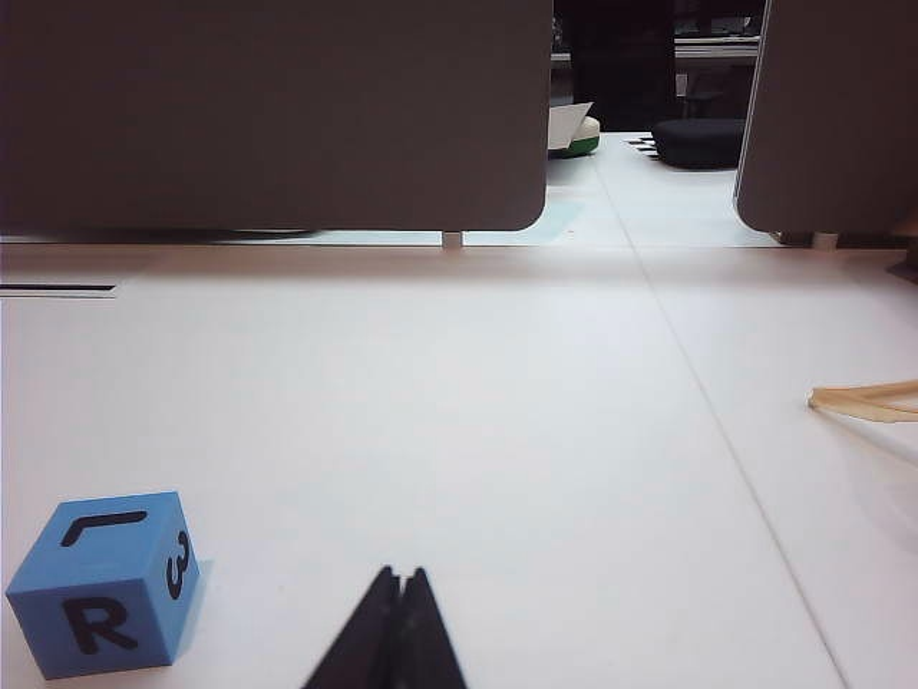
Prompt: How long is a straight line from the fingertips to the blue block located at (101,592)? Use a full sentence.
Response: The gap from the gripper tips to the blue block located at (101,592) is around 0.206 m.

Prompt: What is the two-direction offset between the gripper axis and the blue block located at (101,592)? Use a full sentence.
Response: In the end effector's frame, pointing the fingers straight at the blue block located at (101,592) calls for a shift of 0.131 m left and 0.127 m down.

